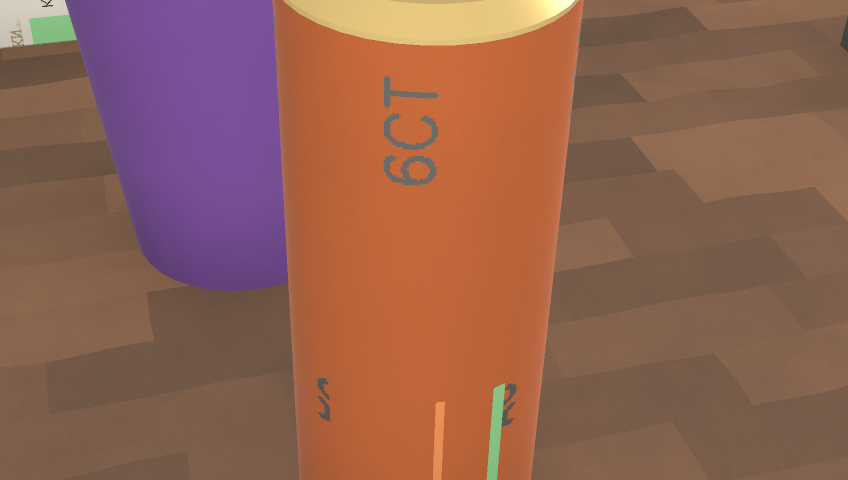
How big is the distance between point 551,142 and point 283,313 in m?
0.142

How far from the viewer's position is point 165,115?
30.1 cm

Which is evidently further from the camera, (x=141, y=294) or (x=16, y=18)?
(x=16, y=18)

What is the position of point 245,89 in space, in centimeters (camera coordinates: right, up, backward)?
(-4.3, 3.6, -29.5)

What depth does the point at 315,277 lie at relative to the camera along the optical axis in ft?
0.737

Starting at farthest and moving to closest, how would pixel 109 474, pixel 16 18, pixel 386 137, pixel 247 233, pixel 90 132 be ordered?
1. pixel 16 18
2. pixel 90 132
3. pixel 247 233
4. pixel 109 474
5. pixel 386 137

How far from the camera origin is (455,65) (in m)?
0.189

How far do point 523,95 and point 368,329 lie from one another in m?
0.054

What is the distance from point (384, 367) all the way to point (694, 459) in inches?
4.04

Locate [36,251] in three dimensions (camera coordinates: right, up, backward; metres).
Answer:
(-0.112, -0.003, -0.353)

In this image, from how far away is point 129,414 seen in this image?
302 mm

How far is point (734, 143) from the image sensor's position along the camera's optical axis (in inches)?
16.11

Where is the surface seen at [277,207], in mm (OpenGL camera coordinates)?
(-39, 9, -324)

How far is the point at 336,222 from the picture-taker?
0.696 feet

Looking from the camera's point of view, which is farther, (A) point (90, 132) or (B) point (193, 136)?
(A) point (90, 132)

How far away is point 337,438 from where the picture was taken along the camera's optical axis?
0.805ft

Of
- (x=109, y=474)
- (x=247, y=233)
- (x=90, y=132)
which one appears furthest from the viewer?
(x=90, y=132)

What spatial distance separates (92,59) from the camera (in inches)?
11.97

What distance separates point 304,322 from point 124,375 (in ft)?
0.314

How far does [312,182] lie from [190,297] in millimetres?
137

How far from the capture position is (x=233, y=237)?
327 mm

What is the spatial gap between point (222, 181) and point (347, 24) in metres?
0.132
